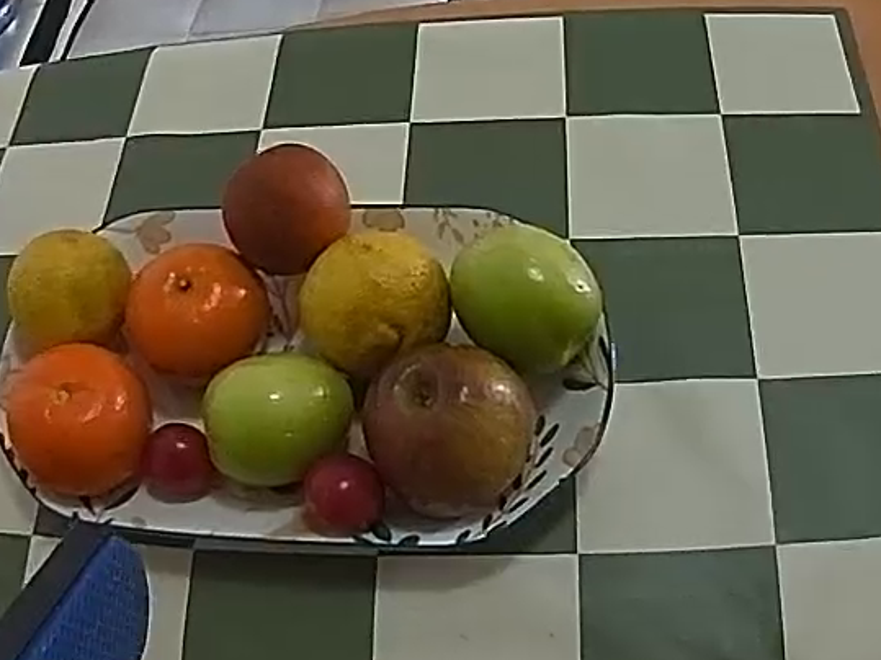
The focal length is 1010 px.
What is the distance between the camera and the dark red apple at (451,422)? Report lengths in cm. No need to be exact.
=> 35 centimeters.
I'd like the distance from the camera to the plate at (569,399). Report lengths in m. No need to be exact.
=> 0.40 meters.
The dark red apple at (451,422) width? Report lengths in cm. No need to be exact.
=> 6 centimeters.
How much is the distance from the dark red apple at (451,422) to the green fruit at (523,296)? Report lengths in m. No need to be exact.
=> 0.06 meters.
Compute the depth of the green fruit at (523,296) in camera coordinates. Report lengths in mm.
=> 378 millimeters.
